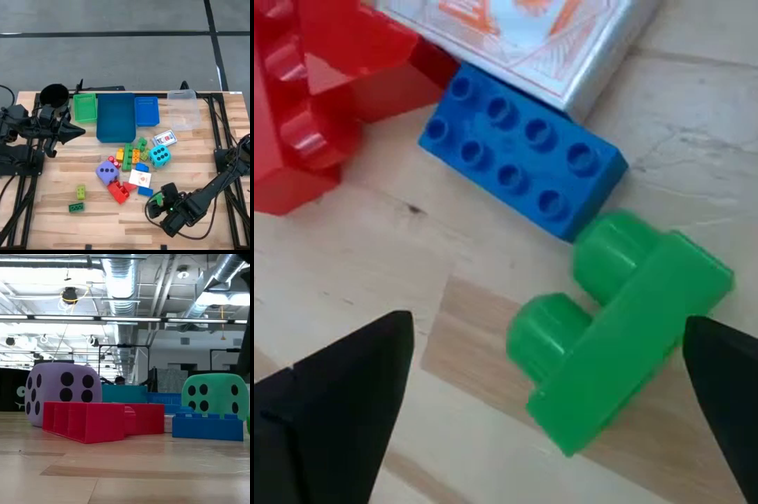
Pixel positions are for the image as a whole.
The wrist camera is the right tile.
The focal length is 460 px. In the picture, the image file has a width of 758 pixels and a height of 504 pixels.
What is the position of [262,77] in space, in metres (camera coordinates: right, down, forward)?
(-0.096, -0.069, 0.180)

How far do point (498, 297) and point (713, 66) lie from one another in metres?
0.10

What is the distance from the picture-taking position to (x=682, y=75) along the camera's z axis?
145 mm

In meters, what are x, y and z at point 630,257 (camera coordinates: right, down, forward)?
(0.033, 0.001, 0.123)

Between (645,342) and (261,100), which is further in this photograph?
(261,100)

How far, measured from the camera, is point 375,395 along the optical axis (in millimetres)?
84

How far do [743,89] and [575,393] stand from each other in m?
0.10

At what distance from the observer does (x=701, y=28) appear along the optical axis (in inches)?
5.66

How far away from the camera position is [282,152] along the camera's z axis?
0.569ft

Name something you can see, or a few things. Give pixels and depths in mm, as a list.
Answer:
- green brick (621, 339): 118 mm
- blue brick (525, 150): 144 mm

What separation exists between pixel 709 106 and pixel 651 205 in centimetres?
3.5

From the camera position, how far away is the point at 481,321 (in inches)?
6.59

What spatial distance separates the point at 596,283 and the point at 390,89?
0.344 ft

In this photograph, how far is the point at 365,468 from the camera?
0.268ft

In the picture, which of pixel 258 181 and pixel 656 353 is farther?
pixel 258 181

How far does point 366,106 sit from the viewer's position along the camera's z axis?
0.18 m

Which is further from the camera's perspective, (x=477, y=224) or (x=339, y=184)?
(x=339, y=184)

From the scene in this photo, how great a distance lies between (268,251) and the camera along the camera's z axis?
21.4 cm
